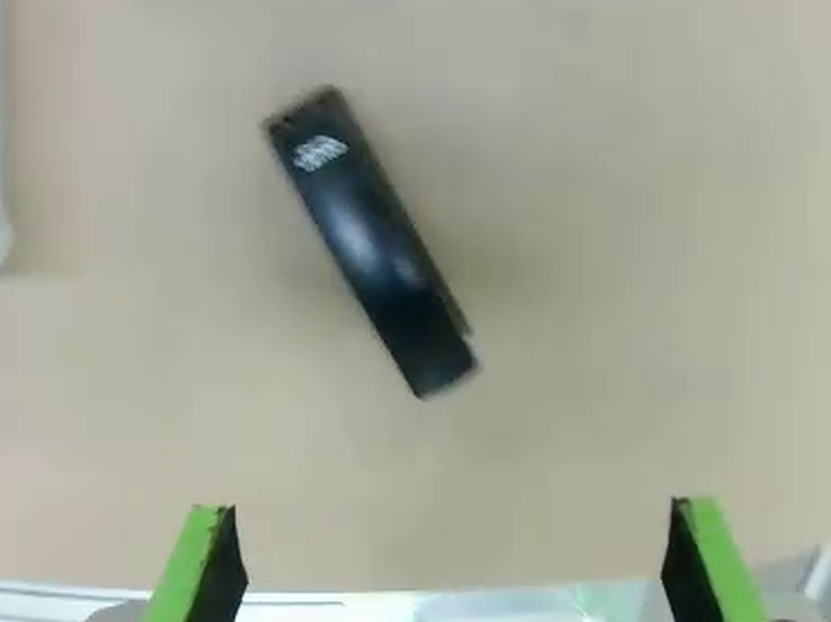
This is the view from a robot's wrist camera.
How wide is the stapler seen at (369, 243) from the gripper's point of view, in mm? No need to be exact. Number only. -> 30
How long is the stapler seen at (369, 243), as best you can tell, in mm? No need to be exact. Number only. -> 114
